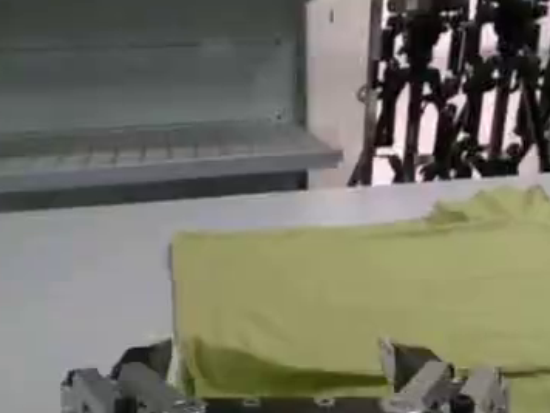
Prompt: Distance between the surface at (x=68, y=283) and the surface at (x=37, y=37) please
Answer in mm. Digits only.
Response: 1049

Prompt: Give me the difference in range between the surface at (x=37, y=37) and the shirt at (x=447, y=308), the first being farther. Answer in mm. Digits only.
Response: 867

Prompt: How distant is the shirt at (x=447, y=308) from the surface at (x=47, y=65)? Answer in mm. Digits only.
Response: 1206

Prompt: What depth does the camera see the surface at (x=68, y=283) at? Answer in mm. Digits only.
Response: 401

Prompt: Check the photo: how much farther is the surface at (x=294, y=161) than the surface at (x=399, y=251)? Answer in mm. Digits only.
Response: 629

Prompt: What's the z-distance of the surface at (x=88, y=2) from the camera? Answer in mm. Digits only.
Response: 1243

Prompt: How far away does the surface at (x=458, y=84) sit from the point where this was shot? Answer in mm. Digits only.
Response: 1160

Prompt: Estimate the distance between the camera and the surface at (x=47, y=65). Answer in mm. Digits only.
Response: 1258

